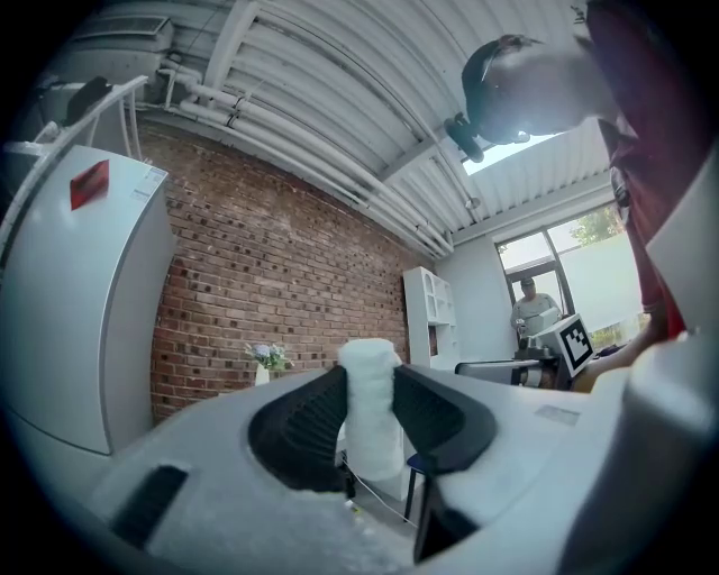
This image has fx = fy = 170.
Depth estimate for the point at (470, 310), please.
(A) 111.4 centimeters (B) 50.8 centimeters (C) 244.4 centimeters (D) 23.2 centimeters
C
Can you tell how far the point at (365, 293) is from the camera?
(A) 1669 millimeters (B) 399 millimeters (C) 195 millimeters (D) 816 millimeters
A
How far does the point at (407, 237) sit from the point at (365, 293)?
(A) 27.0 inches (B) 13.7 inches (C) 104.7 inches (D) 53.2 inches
D
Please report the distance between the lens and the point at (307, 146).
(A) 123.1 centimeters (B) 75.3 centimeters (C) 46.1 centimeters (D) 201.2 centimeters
A
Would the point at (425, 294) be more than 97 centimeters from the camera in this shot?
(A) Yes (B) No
A
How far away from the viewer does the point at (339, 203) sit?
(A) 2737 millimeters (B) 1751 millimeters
B
